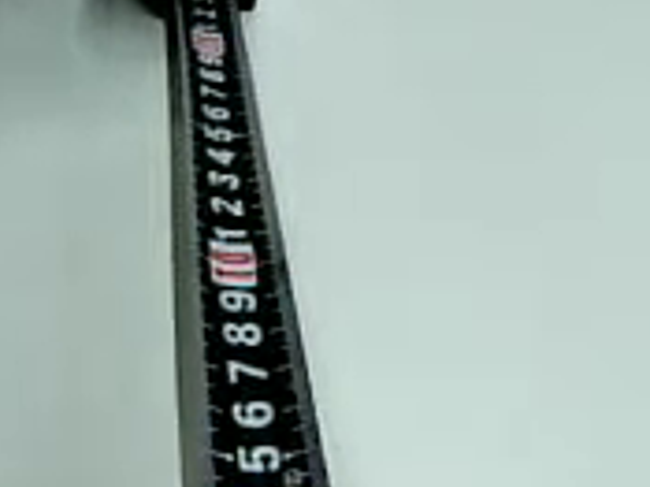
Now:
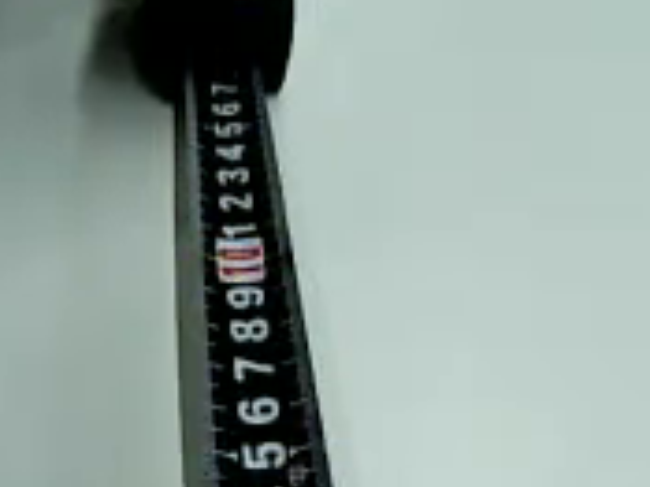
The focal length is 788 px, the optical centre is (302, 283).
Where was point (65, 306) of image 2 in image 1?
[74, 176]
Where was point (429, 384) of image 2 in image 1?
[384, 226]
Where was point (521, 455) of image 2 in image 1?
[465, 280]
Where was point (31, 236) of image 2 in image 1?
[44, 126]
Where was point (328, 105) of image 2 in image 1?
[299, 24]
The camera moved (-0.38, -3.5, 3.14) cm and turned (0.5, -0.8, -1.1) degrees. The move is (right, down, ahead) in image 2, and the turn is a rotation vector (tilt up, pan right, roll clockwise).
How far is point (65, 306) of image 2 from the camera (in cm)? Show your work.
Same point in image 1: (74, 176)
Lens distortion: too large to triangulate
Depth: about 18.3 cm
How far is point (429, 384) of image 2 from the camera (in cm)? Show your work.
Same point in image 1: (384, 226)
Lens distortion: small
Without the rotation = (384, 226) rotated by (-0.5, 0.8, 1.1) degrees = (396, 235)
Shift in y = 235 - 384 = -149 px
Pixels from centre = 235 - 283 = -48 px
Depth = (focal length * move down - pixels from centre * move ahead) / shift = (788 * (-3.5) - (-48) * 3.14) / (-149) = (-2758 - (-150.72)) / (-149) = -2607.28 / (-149) = 17.5 cm
